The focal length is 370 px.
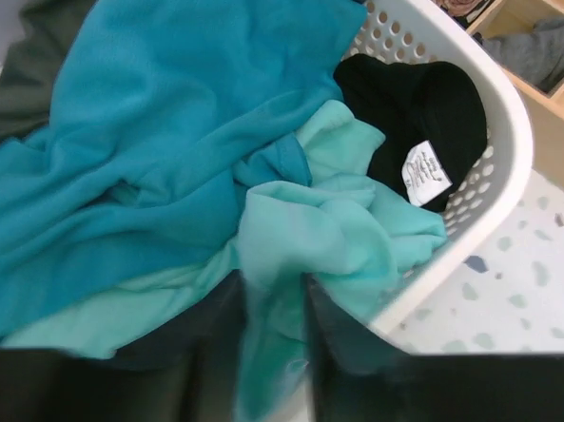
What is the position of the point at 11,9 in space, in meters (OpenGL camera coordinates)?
(-0.144, 0.108, -0.204)

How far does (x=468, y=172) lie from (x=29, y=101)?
25.0cm

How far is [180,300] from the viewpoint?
181mm

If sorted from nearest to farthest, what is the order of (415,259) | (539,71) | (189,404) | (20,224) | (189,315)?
(189,404) → (189,315) → (20,224) → (415,259) → (539,71)

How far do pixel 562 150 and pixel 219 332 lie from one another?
28.1cm

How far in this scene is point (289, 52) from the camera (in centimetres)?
22.7

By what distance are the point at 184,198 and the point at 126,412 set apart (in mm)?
127

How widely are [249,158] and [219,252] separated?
0.05m

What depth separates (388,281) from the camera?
0.521ft

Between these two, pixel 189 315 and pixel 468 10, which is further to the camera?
pixel 468 10

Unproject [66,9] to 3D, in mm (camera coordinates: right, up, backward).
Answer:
(-116, 108, -203)

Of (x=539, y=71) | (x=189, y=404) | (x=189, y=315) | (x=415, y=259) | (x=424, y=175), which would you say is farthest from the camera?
(x=539, y=71)

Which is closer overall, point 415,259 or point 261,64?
point 415,259

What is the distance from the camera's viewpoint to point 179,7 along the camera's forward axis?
7.21 inches

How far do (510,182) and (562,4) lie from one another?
0.19m

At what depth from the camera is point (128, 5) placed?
0.17m

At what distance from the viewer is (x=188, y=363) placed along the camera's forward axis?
0.07 meters

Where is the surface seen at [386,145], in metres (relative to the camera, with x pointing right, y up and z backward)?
(0.066, 0.041, -0.232)

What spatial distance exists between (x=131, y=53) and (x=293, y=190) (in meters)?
0.10

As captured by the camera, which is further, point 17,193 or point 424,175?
point 424,175

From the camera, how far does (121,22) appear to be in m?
0.17

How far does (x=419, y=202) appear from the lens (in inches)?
7.81

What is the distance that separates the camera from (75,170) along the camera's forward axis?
6.33 inches
